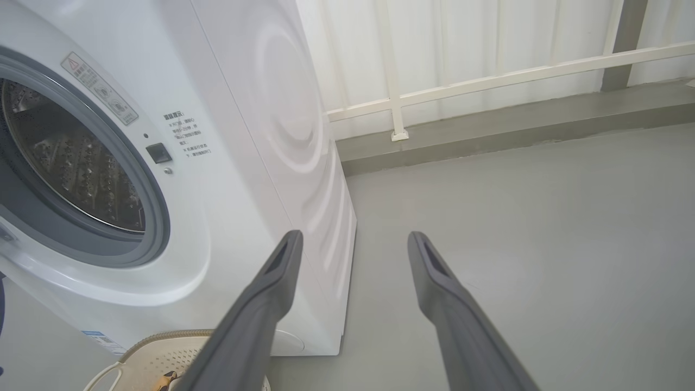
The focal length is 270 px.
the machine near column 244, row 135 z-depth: 303mm
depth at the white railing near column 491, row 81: 1010mm
